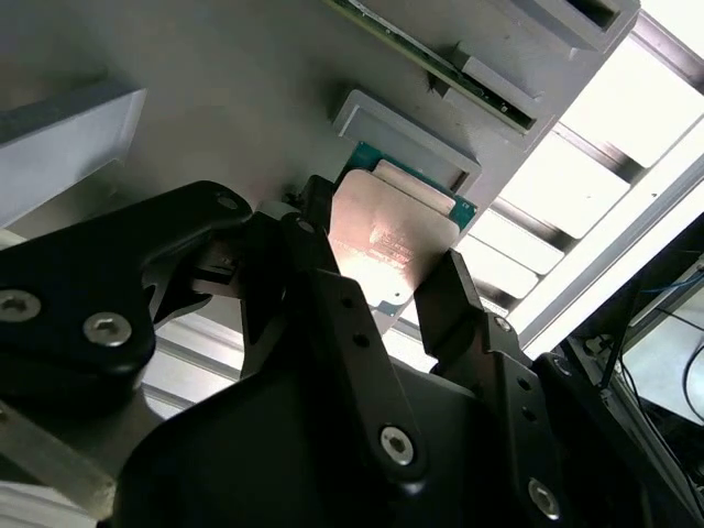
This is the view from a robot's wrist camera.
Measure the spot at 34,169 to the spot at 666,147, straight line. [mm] 227
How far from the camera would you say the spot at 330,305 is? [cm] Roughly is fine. 8
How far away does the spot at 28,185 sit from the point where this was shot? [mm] 122
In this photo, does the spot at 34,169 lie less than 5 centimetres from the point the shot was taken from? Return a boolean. False
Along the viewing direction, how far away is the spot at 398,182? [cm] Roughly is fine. 13
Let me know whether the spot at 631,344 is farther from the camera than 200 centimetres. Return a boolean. False
